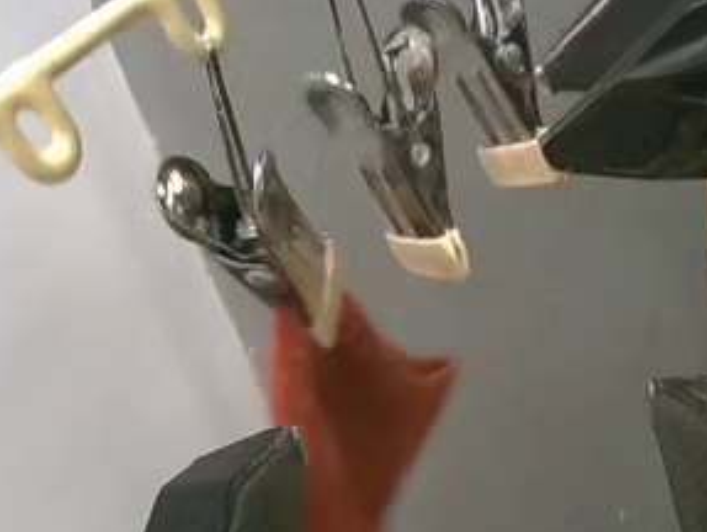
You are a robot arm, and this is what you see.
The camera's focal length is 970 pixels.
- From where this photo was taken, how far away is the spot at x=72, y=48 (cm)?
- About 16.4 centimetres
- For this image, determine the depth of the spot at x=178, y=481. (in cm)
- About 8.5 centimetres
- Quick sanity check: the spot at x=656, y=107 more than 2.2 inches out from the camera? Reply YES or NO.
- YES
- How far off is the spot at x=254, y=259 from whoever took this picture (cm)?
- About 17.7 centimetres
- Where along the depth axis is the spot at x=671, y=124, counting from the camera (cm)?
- About 13.7 centimetres
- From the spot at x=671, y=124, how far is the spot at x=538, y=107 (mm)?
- About 52 millimetres
